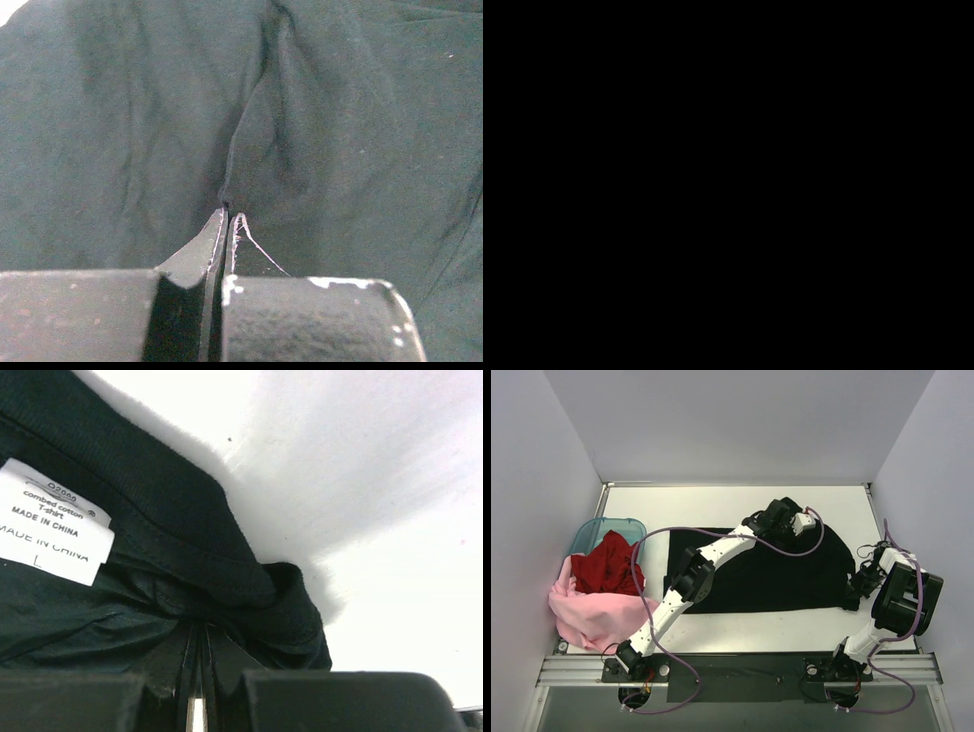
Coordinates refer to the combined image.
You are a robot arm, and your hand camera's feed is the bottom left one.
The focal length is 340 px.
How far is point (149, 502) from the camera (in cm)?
8.8
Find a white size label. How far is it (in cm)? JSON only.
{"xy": [42, 523], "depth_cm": 7.4}
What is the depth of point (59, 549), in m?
0.076
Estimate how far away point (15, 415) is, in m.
0.075
